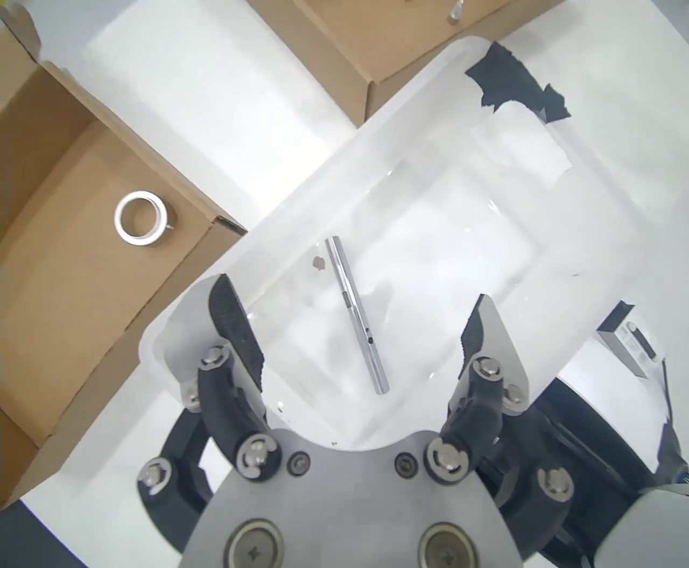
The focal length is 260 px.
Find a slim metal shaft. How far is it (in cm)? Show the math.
Position in the image: (355, 314)
Endpoints: (331, 237), (384, 394)
Span in pixels = √((384 - 331)² + (394 - 237)²) = 166 px
Actual span ≈ 15.6 cm
Distance = focal length × actual span / span in pixels = 260 × 15.6 / 166 = 24.4 cm
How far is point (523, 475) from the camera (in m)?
0.066
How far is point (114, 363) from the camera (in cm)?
20.8
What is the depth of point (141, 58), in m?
0.246
